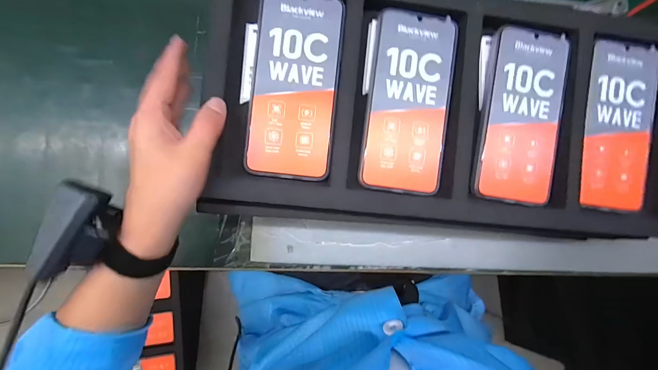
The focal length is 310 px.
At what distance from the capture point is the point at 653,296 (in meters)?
0.581

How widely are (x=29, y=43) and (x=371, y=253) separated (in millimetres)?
493

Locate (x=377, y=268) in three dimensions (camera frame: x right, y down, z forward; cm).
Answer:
(6.5, 11.2, 41.2)

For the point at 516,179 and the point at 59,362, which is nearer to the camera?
the point at 59,362

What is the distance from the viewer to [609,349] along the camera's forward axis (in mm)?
728

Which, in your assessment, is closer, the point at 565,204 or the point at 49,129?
the point at 565,204

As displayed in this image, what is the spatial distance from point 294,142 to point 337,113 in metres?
0.048

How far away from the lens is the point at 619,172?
31.7 centimetres

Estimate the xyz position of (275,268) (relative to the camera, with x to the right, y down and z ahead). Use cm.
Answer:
(-7.0, 11.0, 40.1)

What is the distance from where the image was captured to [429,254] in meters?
0.417

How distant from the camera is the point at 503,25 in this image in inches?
12.16

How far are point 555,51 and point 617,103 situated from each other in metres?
0.087

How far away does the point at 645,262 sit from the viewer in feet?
1.654

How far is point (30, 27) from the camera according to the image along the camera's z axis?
364 millimetres

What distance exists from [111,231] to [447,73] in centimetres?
32.2

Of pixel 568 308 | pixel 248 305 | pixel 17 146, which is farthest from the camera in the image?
pixel 568 308

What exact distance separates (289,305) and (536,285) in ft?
2.629

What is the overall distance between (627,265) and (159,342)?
3.341ft

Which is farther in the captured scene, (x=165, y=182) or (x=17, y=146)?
(x=17, y=146)

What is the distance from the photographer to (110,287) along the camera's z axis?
0.236 metres

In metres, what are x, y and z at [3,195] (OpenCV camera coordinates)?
(-0.403, 0.013, 0.378)

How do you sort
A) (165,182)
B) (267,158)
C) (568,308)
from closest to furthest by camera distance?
(165,182) → (267,158) → (568,308)

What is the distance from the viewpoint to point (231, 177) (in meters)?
0.283
